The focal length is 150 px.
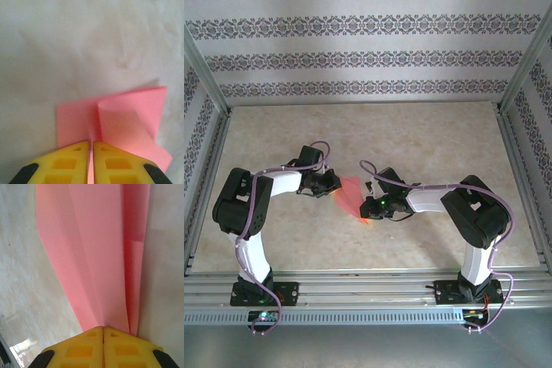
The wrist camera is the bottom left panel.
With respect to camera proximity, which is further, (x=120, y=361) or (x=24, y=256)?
(x=24, y=256)

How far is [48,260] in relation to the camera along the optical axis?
0.127 m

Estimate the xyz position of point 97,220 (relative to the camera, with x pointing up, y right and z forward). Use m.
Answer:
(0.028, 0.003, 0.076)

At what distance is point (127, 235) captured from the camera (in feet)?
0.222

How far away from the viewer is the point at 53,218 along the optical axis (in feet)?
0.348

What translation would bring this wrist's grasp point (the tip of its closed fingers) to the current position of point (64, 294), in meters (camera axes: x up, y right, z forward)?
(0.022, -0.030, 0.028)

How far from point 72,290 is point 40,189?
0.078m

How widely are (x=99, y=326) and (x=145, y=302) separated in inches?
1.26

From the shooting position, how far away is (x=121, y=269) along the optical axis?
0.237 feet

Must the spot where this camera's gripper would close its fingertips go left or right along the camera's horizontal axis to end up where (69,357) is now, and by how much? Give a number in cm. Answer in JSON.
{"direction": "left", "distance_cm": 1.7}

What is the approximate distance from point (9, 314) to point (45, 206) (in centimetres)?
19.1

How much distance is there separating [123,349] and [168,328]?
2.3 centimetres

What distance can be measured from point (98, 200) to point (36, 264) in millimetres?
94

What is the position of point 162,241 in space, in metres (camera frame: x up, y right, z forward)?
(0.015, 0.029, 0.060)

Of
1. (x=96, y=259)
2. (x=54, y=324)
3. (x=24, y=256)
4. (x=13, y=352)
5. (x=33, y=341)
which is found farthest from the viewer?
(x=13, y=352)

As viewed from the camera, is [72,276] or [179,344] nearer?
[179,344]

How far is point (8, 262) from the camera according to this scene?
0.649 ft

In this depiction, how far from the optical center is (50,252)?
0.118 m

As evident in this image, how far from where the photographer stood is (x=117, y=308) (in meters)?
0.078

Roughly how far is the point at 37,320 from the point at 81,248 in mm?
113

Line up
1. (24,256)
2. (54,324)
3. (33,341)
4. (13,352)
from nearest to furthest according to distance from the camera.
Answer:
(54,324)
(24,256)
(33,341)
(13,352)

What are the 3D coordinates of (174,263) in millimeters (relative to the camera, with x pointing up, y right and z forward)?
(5, 33, 59)

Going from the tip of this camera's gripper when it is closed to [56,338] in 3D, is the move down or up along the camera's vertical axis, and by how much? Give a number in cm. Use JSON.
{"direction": "down", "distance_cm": 2.2}

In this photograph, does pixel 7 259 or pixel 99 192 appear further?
pixel 7 259

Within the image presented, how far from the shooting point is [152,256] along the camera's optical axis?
0.212 feet

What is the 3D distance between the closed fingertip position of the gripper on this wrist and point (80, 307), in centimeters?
2.4

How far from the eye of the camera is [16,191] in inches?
5.77
